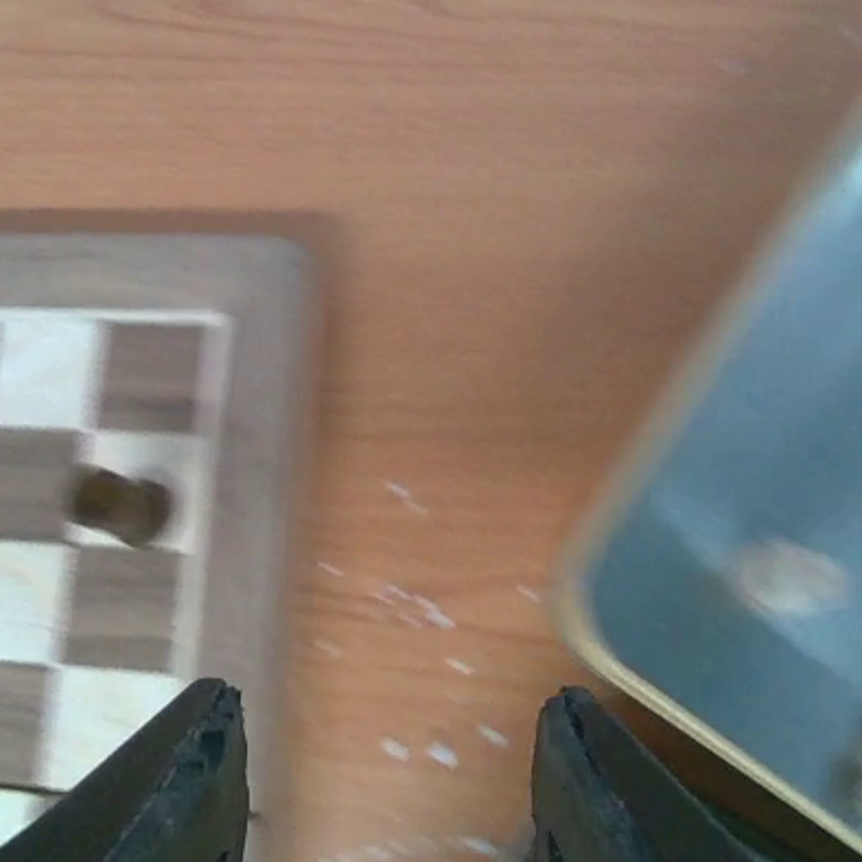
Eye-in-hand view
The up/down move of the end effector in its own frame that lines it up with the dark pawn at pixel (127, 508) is 3.6 centimeters down.
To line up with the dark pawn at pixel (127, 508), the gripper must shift left.
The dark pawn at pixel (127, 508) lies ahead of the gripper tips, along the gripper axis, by 9.8 centimeters.
